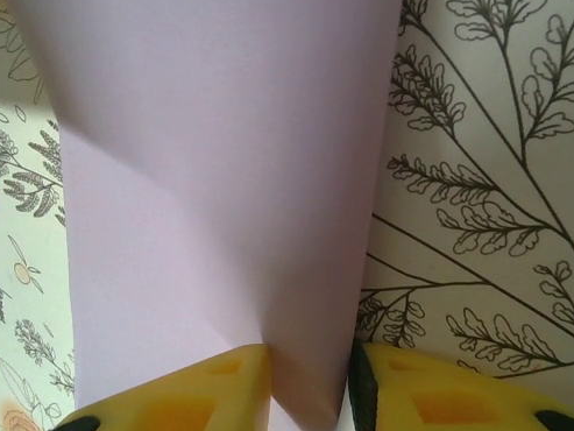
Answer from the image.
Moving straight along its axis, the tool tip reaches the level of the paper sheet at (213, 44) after 2 cm.
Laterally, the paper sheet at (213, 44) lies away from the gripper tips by 2 cm left.
